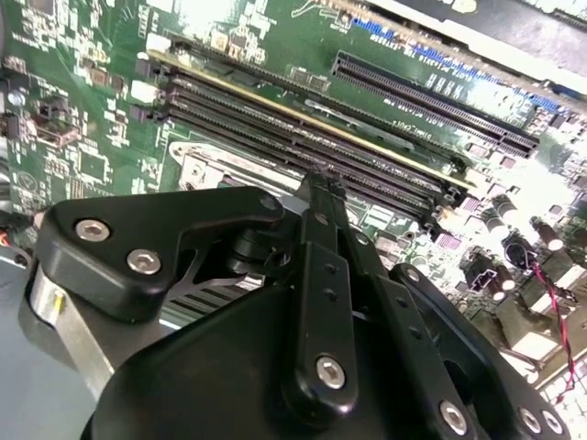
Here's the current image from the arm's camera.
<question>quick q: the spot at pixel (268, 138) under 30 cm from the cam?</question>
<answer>yes</answer>
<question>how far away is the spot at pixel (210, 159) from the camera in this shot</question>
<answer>18 cm</answer>
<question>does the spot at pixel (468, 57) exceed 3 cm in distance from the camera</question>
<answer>yes</answer>
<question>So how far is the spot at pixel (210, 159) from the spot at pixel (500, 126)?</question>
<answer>13 cm</answer>
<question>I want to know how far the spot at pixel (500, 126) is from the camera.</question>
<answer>15 cm</answer>
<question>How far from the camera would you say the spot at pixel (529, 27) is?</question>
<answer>8 cm</answer>
